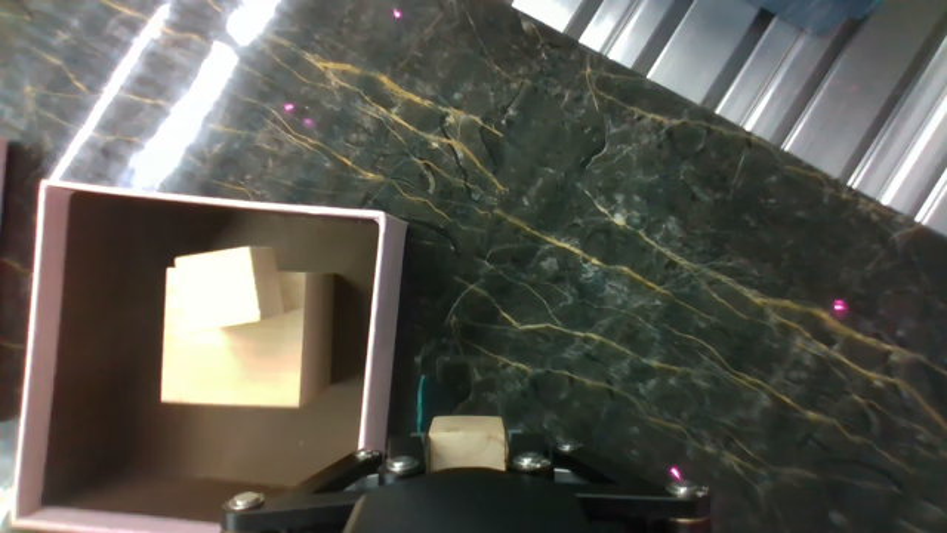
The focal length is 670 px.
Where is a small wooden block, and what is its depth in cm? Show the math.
Location: (228, 293)
Edge pixels: (220, 250), (232, 325)
Span in the image = √((232 − 220)² + (325 − 250)²) = 76 px
Actual span ≈ 3.0 cm
Distance from the camera = focal length × actual span / span in the image = 670 × 3.0 / 76 = 26.4 cm
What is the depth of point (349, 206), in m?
0.351
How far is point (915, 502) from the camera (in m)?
0.341
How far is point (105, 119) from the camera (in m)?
0.354
